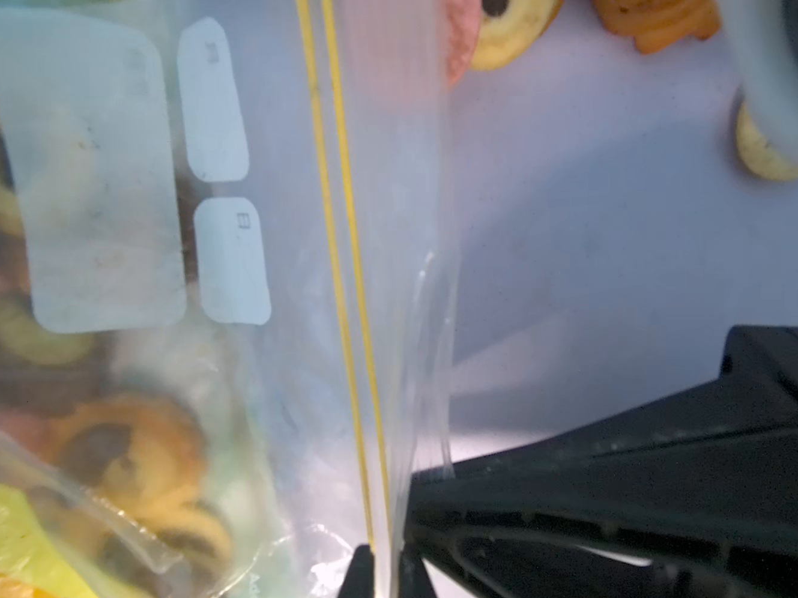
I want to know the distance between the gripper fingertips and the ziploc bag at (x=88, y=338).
100 mm
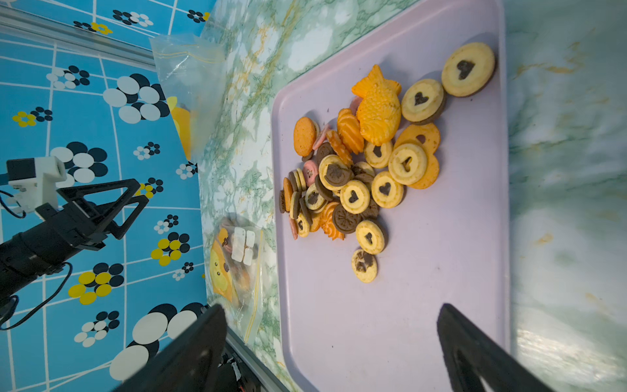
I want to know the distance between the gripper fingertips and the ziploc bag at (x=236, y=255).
353 mm
